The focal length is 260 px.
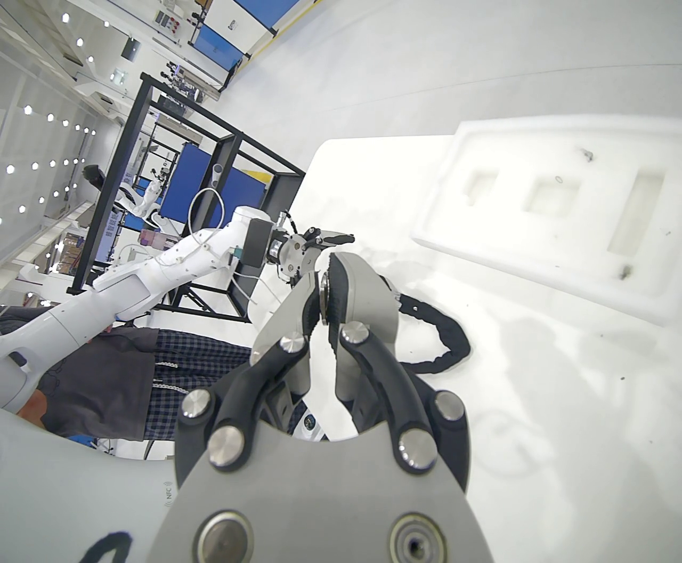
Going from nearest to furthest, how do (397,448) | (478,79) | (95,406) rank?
(397,448) → (95,406) → (478,79)

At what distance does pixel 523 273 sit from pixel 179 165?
207.8 centimetres

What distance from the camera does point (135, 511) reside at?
309mm

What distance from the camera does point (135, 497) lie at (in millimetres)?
323

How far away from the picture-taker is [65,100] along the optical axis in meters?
4.37

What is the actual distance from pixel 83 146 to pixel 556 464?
23.596 feet

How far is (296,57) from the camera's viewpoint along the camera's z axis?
2.75m

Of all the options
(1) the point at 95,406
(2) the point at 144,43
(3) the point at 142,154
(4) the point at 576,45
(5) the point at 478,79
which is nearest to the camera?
(1) the point at 95,406

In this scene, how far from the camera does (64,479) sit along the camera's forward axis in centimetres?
28.0

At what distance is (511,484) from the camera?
271 millimetres

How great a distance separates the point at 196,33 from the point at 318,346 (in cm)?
585.4

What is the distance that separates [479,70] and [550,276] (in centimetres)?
129.7

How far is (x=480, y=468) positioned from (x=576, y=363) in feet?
0.56

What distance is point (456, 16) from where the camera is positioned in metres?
1.26

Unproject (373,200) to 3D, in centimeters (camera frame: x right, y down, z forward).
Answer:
(9.2, -15.6, 56.1)

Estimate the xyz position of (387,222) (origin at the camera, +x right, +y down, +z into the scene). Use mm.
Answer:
(113, -100, 515)

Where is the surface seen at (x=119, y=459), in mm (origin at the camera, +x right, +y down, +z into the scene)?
(-329, 293, 371)

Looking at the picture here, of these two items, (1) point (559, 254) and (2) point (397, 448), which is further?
(1) point (559, 254)

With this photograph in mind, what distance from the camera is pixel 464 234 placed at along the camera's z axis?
1.170ft

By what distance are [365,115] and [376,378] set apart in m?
1.81

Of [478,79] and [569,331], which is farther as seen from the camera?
[478,79]

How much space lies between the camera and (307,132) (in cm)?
204.6

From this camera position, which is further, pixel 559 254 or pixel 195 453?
pixel 559 254
